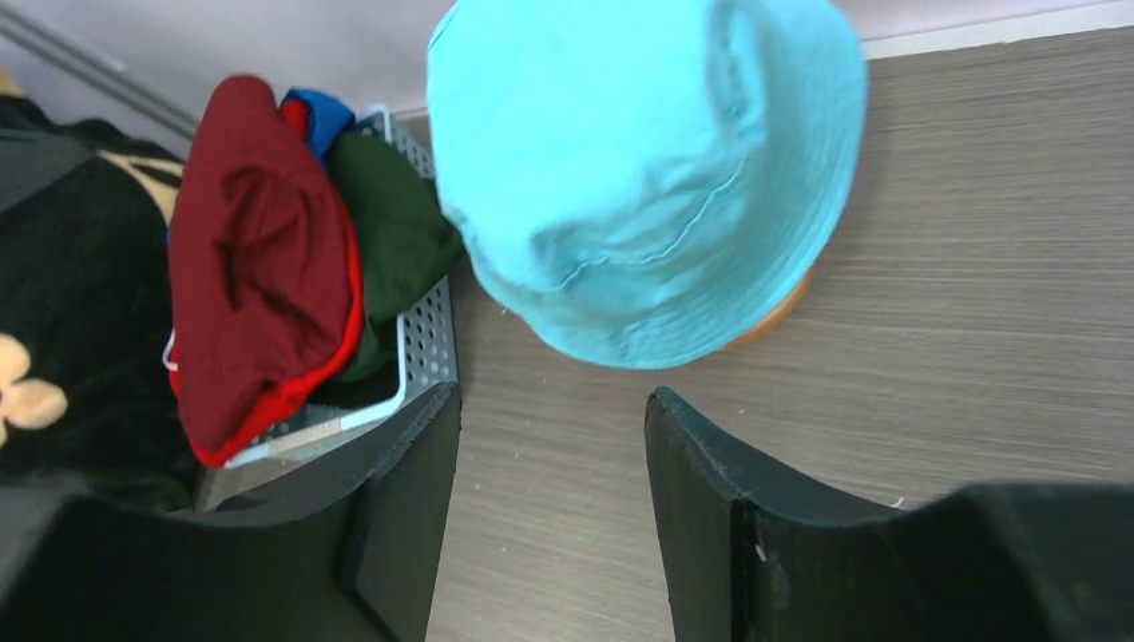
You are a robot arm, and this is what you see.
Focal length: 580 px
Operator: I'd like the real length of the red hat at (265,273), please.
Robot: ~27.4 centimetres
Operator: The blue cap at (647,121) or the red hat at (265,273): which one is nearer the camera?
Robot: The blue cap
